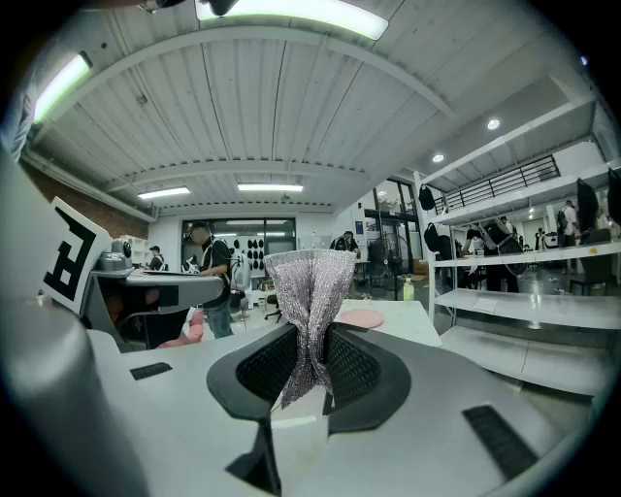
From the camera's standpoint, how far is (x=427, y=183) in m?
1.207

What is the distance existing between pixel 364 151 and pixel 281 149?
138.9 cm

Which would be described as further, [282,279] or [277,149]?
[277,149]

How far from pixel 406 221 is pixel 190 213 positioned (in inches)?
305.06

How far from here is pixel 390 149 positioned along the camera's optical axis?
6.574ft

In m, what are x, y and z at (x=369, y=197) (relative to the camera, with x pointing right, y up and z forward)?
(2.171, 1.978, 5.150)

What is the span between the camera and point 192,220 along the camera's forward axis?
11.777ft

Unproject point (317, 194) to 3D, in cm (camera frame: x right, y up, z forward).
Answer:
(15.1, 145.7, 371.6)

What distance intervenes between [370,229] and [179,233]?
6.228 m

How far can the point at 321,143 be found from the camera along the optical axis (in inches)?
76.88

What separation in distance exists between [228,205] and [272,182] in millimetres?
1730

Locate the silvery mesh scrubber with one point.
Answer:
[309,296]

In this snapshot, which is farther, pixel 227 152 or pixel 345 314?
pixel 227 152

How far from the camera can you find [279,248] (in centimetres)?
422.8

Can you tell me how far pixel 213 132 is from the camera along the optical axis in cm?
142.8

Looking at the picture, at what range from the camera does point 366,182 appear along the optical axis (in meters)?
2.870

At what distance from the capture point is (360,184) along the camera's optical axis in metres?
3.096

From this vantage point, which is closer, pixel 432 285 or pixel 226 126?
pixel 432 285
